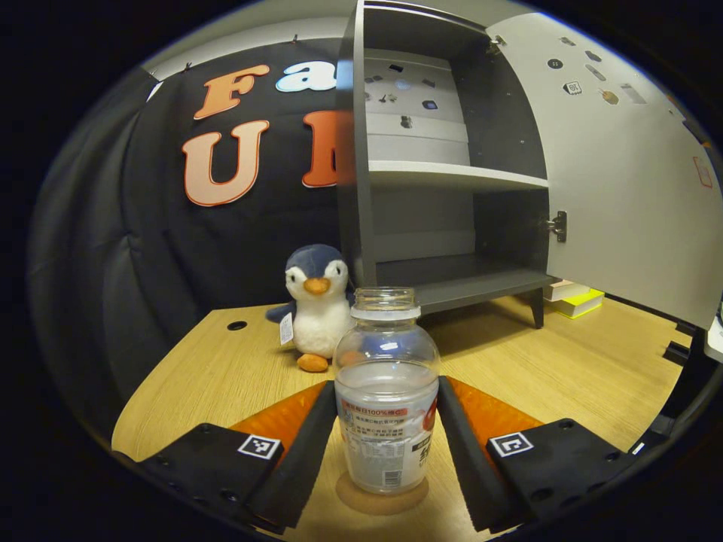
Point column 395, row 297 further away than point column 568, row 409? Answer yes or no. No.
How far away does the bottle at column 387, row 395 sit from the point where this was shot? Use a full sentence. The bottle at column 387, row 395 lies at roughly 102 mm from the camera.
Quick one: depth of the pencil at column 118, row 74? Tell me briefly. I can't spot any pencil.
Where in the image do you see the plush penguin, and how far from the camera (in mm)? column 314, row 305, 374 mm
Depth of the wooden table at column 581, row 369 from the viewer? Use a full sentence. Relative to the camera, the wooden table at column 581, row 369 sits at a depth of 232 mm.
